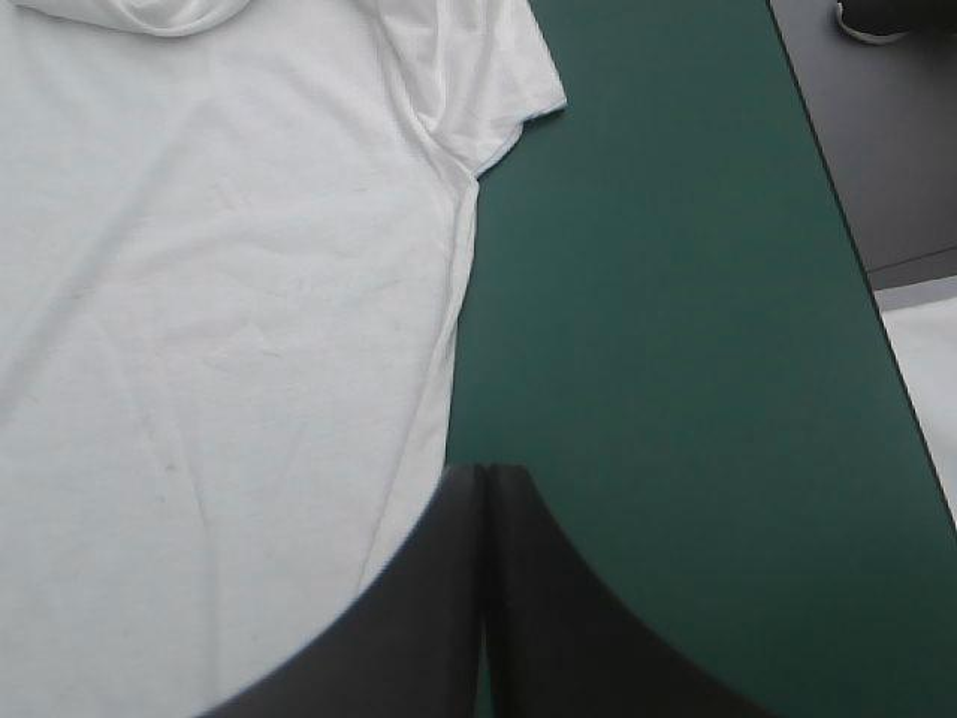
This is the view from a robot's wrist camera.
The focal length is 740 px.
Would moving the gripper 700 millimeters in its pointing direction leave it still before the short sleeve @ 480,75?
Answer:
no
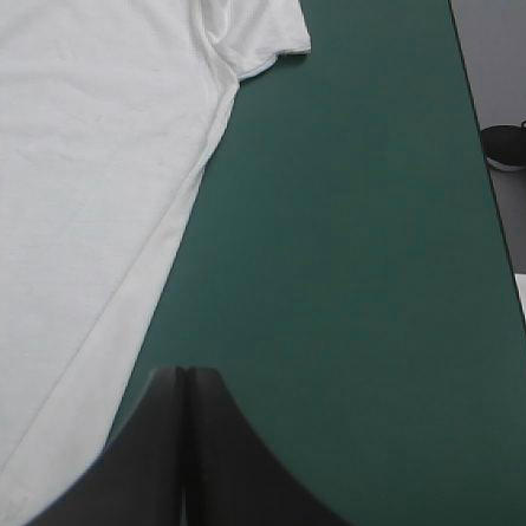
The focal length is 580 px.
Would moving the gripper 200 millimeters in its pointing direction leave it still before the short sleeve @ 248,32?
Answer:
yes
